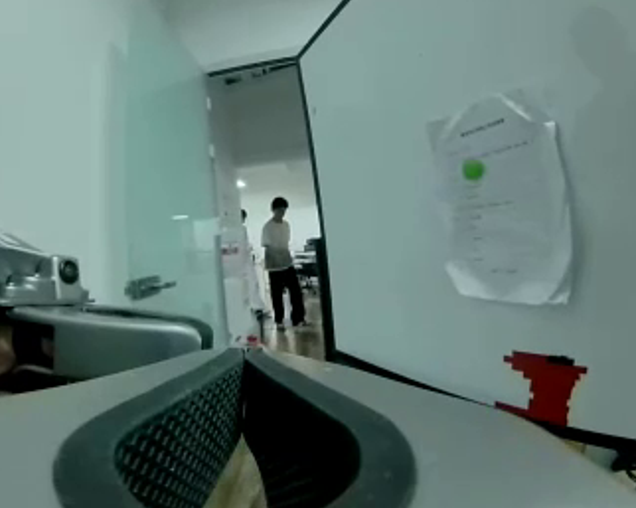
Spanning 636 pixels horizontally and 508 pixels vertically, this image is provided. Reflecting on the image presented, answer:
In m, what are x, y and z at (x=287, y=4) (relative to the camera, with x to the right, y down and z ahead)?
(-0.137, -1.704, 1.624)

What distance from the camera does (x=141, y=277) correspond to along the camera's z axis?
0.954 m

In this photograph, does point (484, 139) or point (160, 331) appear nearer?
point (160, 331)

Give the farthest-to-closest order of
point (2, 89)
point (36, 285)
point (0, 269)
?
point (2, 89), point (36, 285), point (0, 269)

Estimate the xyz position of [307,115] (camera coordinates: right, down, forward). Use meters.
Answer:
(-0.021, -0.395, 0.802)

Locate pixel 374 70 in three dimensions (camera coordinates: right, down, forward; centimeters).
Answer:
(13.5, -38.2, 56.7)

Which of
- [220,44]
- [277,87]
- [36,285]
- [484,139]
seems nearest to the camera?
[36,285]

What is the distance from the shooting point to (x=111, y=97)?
1035mm

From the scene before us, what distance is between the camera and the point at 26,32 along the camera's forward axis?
1.764 feet

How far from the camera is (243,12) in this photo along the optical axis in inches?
63.42

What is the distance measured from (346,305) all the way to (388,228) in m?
0.244

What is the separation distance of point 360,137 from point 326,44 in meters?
0.290

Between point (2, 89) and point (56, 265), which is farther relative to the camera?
point (2, 89)

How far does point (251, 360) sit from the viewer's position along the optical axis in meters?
0.107

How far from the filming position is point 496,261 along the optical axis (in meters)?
0.437

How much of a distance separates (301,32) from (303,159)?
159.6 centimetres

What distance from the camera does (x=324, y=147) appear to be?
75.6 cm

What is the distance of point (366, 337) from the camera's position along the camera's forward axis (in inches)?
28.13

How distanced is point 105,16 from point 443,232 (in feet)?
5.664

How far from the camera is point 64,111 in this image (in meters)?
0.769

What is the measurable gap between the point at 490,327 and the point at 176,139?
1.433m

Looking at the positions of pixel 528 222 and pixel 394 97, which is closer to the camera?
pixel 528 222

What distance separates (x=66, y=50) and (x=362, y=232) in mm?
1314
